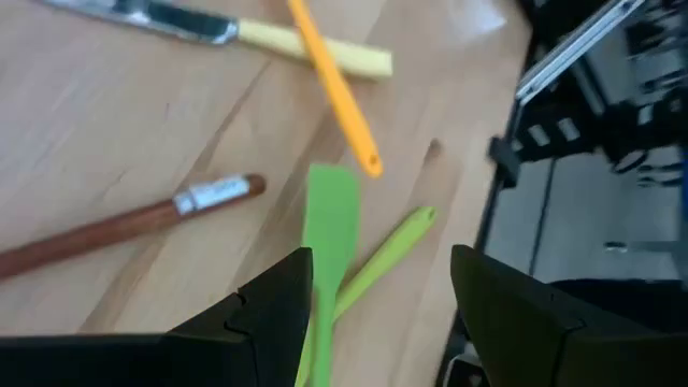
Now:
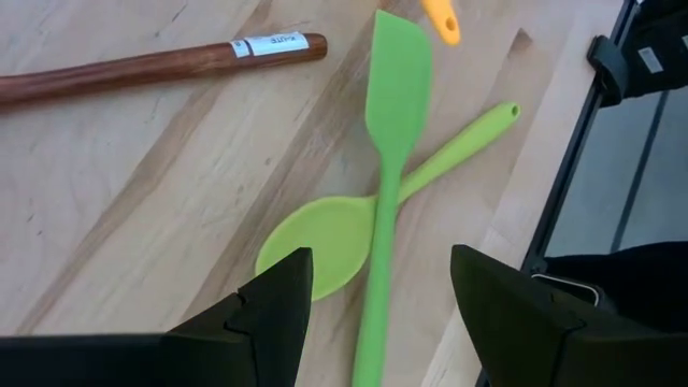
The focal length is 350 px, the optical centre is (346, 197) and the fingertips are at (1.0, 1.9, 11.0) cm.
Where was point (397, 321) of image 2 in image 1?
out of view
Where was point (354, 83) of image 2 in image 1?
[291, 211]
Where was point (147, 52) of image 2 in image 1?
[91, 219]
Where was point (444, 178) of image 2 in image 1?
[374, 286]
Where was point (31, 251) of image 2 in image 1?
out of view
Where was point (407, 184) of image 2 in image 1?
[342, 300]
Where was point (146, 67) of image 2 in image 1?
[90, 237]
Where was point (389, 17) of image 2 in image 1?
[322, 169]
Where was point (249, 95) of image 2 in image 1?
[193, 239]
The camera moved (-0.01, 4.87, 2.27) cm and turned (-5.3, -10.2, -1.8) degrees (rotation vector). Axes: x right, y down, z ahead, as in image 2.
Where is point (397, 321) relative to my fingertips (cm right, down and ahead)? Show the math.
In image 1: out of view, so can't triangulate
Depth by eye: about 18.8 cm
Right of the camera = (x - centre x) * depth / focal length = (397 - 346) * 18.8 / 350 = 2.7 cm
Down from the camera = (y - centre y) * depth / focal length = (321 - 197) * 18.8 / 350 = 6.7 cm
Offset = (right, down, depth) - fingertips = (2.7, 6.7, 18.8) - (1.0, 1.9, 11.0) = (1.7, 4.8, 7.8) cm
Is that point where the fingertips would close? no
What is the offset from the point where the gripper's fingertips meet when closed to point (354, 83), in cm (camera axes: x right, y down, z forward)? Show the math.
In image 1: (291, 211)
Lens distortion: small
With the camera's turn undone = (291, 211) rotated by (5.3, 10.2, 1.8) degrees = (354, 178)
Parallax in y = 178 - 83 = 95 px
Pixels from centre = 178 - 197 = -19 px
Depth = (focal length * move down - pixels from centre * move ahead) / parallax = (350 * 4.87 - (-19) * 2.27) / 95 = (1704.5 - (-43.13)) / 95 = 1747.63 / 95 = 18.4 cm
Right of the camera = (x - centre x) * depth / focal length = (354 - 346) * 18.4 / 350 = 0.4 cm
Down from the camera = (y - centre y) * depth / focal length = (83 - 197) * 18.4 / 350 = -6.0 cm
Offset = (right, down, depth) - fingertips = (0.4, -6.0, 18.4) - (1.0, 1.9, 11.0) = (-0.6, -7.9, 7.4) cm
Is that point where the fingertips would close? no
